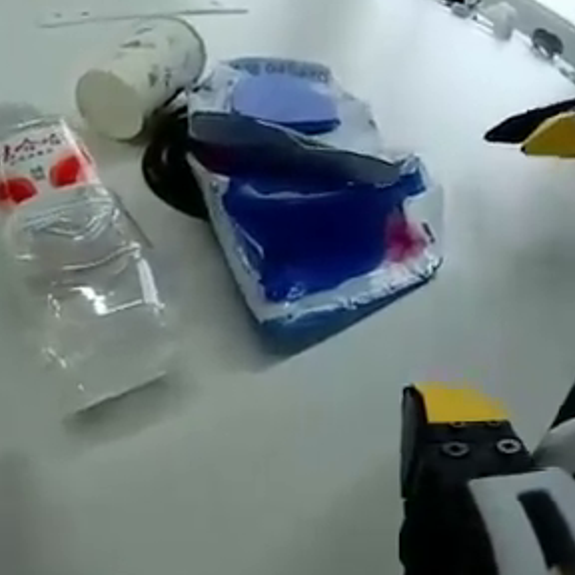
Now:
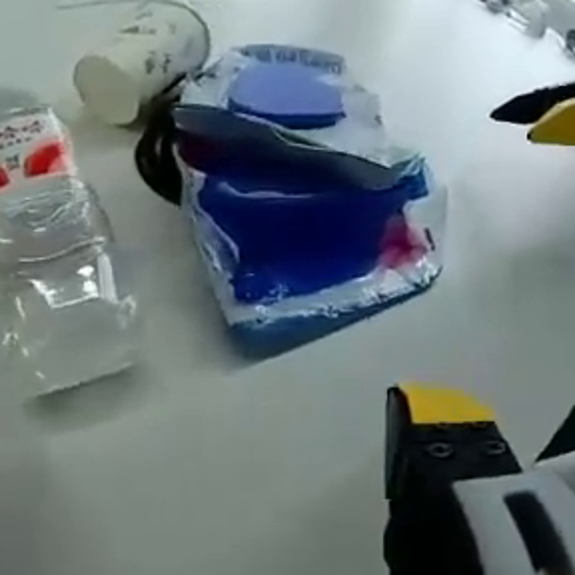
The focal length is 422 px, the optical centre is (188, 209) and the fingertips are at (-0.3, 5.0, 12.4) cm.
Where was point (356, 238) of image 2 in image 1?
[364, 234]
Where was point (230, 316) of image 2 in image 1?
[260, 314]
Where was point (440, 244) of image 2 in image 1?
[438, 237]
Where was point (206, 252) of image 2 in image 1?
[235, 253]
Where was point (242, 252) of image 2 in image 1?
[266, 252]
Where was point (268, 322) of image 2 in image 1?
[297, 317]
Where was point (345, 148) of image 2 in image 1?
[353, 149]
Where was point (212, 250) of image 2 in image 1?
[241, 250]
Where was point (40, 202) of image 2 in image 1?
[70, 212]
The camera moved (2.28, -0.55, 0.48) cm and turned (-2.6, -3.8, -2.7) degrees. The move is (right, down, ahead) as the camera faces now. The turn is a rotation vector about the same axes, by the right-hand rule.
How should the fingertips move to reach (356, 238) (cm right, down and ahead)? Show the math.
In image 1: (364, 234)
Lens distortion: too large to triangulate
Depth by eye ≈ 19.8 cm
Right of the camera ≈ 8.3 cm
Down from the camera ≈ 1.5 cm
Offset = (right, down, depth) − fingertips = (8.3, 1.5, 19.8) − (-0.3, 5.0, 12.4) = (8.6, -3.5, 7.4) cm
Would the fingertips close on that exact spot? no
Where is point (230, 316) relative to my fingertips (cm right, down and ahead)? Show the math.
In image 1: (260, 314)
Lens distortion: small
Corrected for the turn = (260, 314) rotated by (2.6, 3.8, 2.7) degrees = (284, 299)
Shift in x = 284 − 230 = 54 px
Pixels from centre = 284 − 188 = 96 px
Depth = (focal length × move right − pixels from centre × move ahead) / shift = (422 × 2.28 − 96 × 0.48) / 54 = (962.16 − 46.08) / 54 = 916.08 / 54 = 17.0 cm
Right of the camera = (x − centre x) × depth / focal length = (230 − 188) × 17.0 / 422 = 1.7 cm
Down from the camera = (y − centre y) × depth / focal length = (316 − 209) × 17.0 / 422 = 4.3 cm
Offset = (right, down, depth) − fingertips = (1.7, 4.3, 17.0) − (-0.3, 5.0, 12.4) = (2.0, -0.7, 4.6) cm
Would the fingertips close on that exact spot? no
